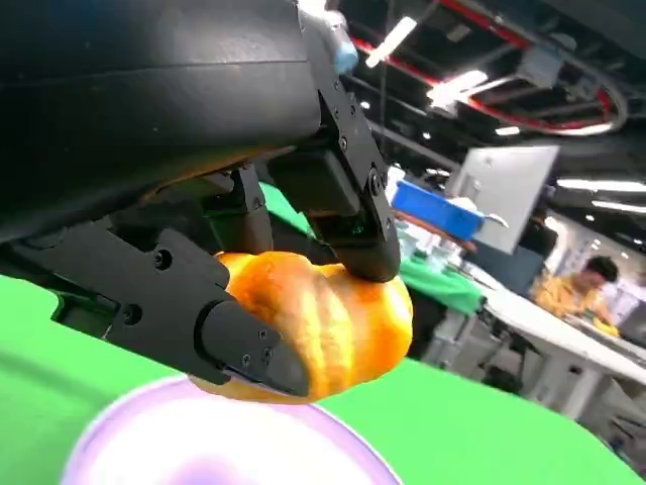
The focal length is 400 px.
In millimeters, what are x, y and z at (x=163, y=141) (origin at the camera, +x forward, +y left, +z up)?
(61, 26, 16)

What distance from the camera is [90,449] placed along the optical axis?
0.19 m

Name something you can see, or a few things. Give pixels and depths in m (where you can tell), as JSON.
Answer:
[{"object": "plate", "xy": [203, 445], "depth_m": 0.248}, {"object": "monitor", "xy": [505, 192], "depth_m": 1.334}, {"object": "bread", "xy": [323, 324]}, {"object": "seated person", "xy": [579, 289]}]

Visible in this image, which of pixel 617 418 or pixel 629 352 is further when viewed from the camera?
pixel 617 418

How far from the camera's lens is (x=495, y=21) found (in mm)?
4035

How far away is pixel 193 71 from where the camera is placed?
0.06 m

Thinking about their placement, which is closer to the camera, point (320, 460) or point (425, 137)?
point (320, 460)

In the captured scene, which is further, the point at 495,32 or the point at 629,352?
the point at 495,32

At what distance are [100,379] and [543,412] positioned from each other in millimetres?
597

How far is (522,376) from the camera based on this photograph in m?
2.77

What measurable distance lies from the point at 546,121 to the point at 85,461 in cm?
622.1

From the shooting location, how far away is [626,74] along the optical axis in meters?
4.07

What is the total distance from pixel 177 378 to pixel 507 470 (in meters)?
0.33

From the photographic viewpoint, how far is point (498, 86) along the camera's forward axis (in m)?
5.30

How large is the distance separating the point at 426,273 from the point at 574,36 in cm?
431.6

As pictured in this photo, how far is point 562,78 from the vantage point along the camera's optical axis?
447.0 centimetres

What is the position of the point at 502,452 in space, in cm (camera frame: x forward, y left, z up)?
(41.2, -18.2, -21.9)

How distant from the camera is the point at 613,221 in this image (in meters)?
5.23
